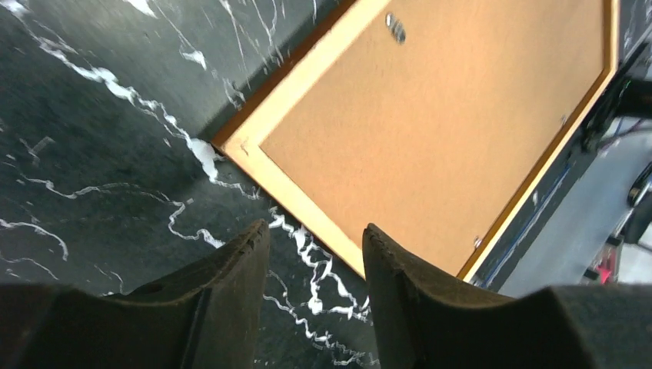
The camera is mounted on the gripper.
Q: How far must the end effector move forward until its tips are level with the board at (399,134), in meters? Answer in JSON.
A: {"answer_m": 0.118}
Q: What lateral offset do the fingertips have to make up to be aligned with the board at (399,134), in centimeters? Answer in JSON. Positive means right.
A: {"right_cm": 6.5}
